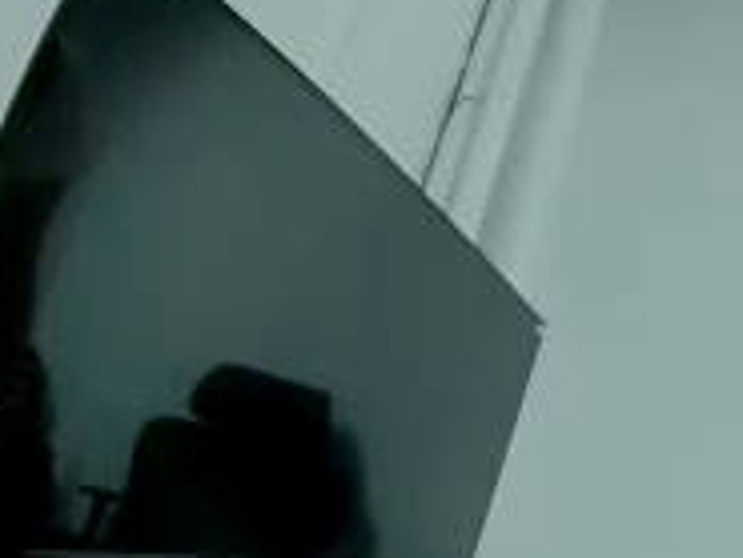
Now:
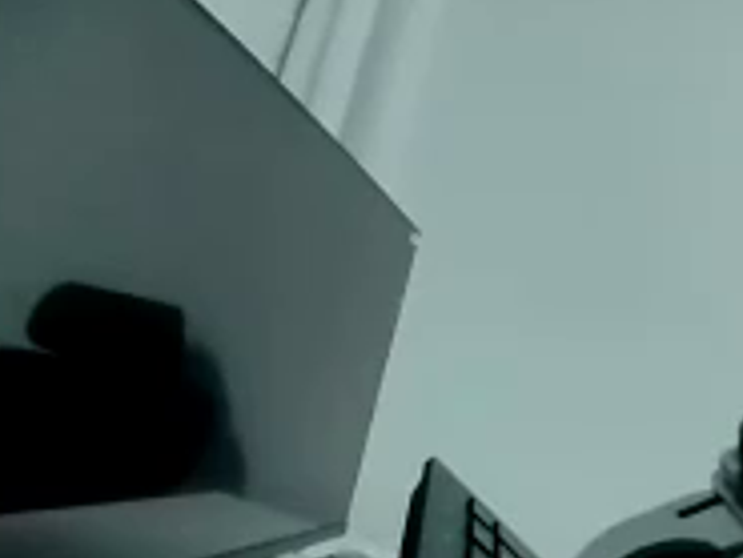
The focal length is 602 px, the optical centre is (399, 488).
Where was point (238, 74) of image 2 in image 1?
[387, 187]
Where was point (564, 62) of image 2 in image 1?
[687, 169]
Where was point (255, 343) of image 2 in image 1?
[389, 408]
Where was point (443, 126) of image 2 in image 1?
[574, 232]
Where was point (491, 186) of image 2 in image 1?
[619, 287]
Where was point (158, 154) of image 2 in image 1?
[318, 245]
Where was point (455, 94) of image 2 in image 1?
[586, 202]
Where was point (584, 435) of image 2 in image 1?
[705, 529]
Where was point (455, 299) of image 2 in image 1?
[583, 393]
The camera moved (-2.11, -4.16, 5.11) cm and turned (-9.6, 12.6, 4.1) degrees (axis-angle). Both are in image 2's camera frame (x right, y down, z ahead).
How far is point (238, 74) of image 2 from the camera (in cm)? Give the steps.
Match in image 1: (387, 187)
Lens distortion: too large to triangulate
Depth ≈ 32.6 cm
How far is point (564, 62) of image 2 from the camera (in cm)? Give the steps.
Match in image 1: (687, 169)
Lens distortion: too large to triangulate
Depth ≈ 99.1 cm
